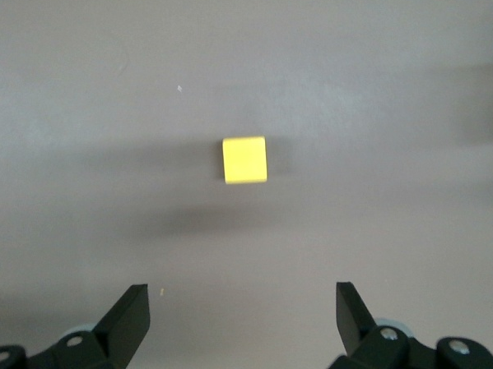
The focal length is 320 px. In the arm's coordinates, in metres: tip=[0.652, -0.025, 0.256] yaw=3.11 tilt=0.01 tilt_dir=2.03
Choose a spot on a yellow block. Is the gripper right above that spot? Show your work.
Yellow block: pixel (244, 153)
Where the gripper would land: (252, 193)
Error right in the image ≈ -0.008 m
Error up in the image ≈ 0.056 m
Image right, in the arm's axes = (cos(yaw), sin(yaw)) = (cos(3.11), sin(3.11)) = (-1.000, 0.032)
Image up, in the arm's axes = (-sin(yaw), cos(yaw)) = (-0.032, -1.000)
Move = error right * image right + error up * image up = -0.008 * (-1.000, 0.032) + 0.056 * (-0.032, -1.000) = (0.006, -0.056) m
Goal = tip + move = (0.652, -0.025) + (0.006, -0.056) = (0.658, -0.081) m
Length of the move = sqrt(0.006^2 + (-0.056)^2) = 0.056 m
Lined up (within 0.02 m)? 0.056 >= 0.02, so no
